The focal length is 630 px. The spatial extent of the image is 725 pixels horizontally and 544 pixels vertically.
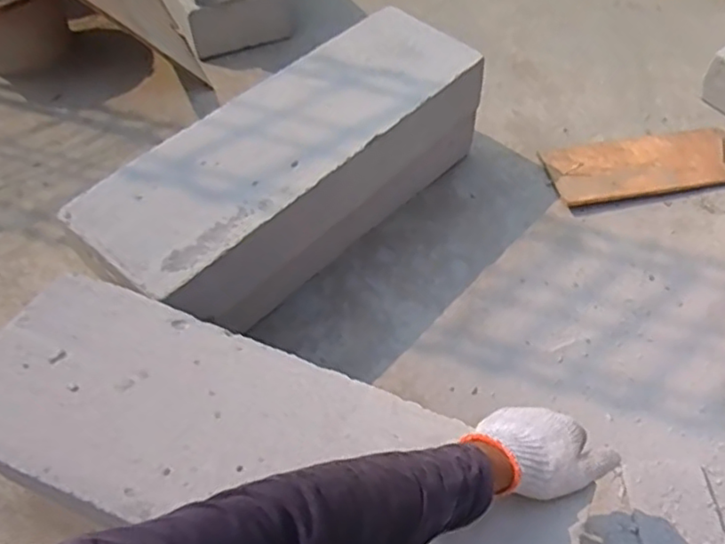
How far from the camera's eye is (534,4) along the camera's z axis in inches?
55.30

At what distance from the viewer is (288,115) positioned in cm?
86.7

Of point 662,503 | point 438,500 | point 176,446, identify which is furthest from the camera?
point 662,503

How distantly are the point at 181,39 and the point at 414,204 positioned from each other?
0.629 m

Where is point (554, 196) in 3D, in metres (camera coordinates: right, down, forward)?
(0.328, -0.127, 1.034)

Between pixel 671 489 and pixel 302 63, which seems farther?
pixel 302 63

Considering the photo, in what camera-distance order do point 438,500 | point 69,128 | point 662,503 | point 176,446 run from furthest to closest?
point 69,128, point 662,503, point 176,446, point 438,500

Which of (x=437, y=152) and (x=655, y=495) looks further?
(x=437, y=152)

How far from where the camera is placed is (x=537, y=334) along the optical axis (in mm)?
879

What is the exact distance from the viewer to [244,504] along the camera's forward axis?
0.349 metres

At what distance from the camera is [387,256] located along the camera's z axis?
96.9 cm

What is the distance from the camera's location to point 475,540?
529 mm

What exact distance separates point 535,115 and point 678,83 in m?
0.317

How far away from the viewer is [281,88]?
2.930 ft

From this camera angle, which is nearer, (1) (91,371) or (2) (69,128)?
(1) (91,371)

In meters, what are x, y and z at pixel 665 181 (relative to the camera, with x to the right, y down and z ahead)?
(0.523, -0.156, 1.034)

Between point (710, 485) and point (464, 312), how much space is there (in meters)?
0.389

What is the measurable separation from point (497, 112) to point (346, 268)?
0.445 m

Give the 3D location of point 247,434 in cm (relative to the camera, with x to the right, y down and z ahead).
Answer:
(-10.4, 15.2, 60.2)

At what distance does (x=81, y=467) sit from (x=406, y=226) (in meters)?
0.567

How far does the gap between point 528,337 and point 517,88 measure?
1.876 ft

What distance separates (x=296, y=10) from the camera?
1295mm

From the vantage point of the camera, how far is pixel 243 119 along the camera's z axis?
86.2cm
